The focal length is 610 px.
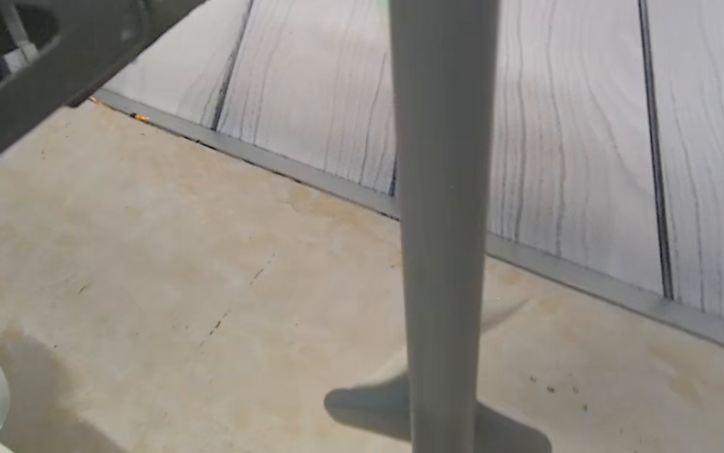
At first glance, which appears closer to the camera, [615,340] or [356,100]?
[615,340]

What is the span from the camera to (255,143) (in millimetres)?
623

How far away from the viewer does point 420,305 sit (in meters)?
0.14

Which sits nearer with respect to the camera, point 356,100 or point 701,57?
point 701,57

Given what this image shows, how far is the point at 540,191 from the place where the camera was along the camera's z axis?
0.46m

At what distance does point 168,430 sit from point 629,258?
33.1 cm

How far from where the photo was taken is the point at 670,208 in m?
0.40

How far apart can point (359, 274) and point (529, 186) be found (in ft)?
0.47

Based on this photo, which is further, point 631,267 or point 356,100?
point 356,100

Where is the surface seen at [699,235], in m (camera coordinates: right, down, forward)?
(0.223, 0.004, 0.402)

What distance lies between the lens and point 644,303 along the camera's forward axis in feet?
1.42

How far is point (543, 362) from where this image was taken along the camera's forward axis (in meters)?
0.41

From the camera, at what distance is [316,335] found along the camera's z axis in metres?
0.45

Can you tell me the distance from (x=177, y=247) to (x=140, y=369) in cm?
11.0

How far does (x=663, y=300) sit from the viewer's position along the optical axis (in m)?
0.43

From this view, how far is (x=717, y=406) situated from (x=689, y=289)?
7.8 centimetres

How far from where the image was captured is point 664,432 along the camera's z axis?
37.3 cm

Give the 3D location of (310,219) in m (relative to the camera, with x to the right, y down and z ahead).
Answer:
(-0.043, -0.007, 0.525)

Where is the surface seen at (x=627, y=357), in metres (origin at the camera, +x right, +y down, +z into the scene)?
(0.174, 0.078, 0.407)

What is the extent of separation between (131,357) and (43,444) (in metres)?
0.07

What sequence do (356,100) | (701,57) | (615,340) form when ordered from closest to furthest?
1. (701,57)
2. (615,340)
3. (356,100)

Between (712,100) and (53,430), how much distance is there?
17.89 inches

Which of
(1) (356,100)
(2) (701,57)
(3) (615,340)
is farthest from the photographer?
(1) (356,100)
